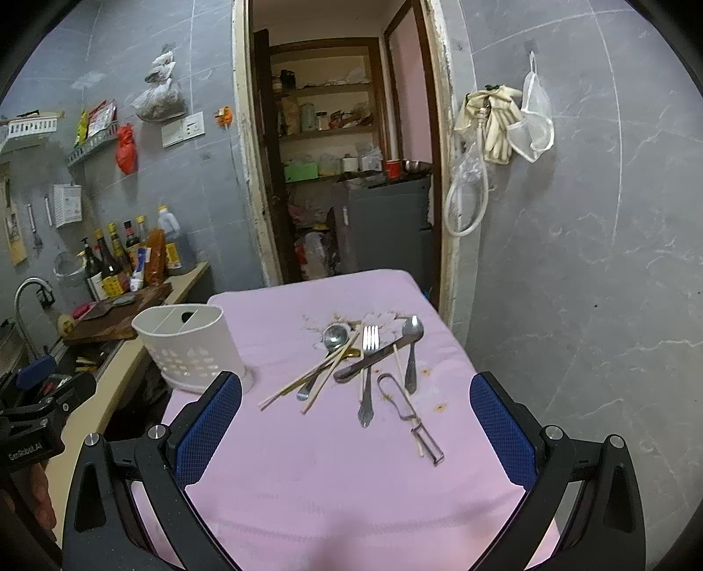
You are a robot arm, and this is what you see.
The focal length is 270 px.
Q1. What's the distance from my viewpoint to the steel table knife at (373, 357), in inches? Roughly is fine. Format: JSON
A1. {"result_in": 16}

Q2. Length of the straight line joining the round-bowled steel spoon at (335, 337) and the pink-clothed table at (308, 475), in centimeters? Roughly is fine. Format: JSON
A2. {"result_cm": 24}

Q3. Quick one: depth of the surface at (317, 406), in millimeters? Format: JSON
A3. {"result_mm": 334}

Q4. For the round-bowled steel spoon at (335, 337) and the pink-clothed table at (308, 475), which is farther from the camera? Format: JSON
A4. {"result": "round-bowled steel spoon"}

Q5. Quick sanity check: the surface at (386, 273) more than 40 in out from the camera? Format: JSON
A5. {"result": false}

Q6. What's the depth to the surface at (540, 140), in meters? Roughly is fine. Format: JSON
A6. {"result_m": 0.47}

